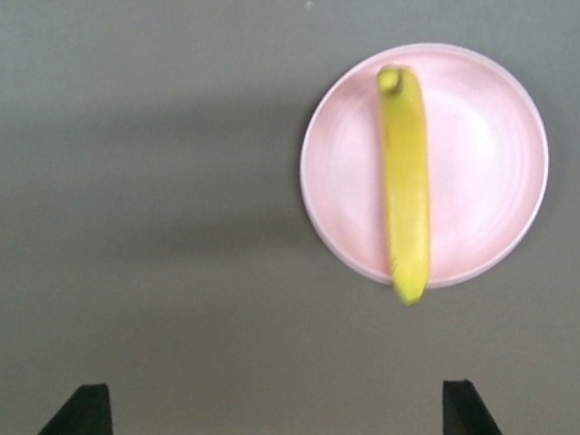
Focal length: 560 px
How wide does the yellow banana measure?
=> 3.5 cm.
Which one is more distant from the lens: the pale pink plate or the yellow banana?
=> The pale pink plate.
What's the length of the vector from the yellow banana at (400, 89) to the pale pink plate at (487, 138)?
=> 11.5 cm.
